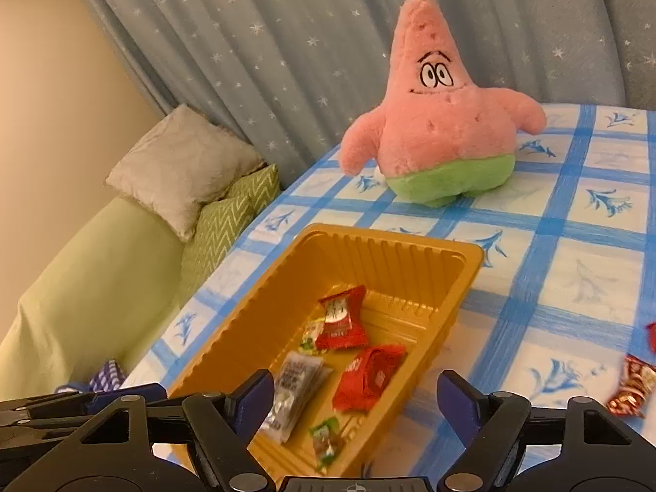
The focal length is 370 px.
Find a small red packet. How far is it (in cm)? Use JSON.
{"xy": [344, 331], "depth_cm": 33.1}
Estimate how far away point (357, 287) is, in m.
0.36
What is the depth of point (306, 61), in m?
0.78
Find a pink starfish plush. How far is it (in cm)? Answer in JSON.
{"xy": [439, 136], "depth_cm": 33.7}
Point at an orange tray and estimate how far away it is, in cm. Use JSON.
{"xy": [418, 280], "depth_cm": 32.7}
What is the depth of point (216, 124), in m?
1.20
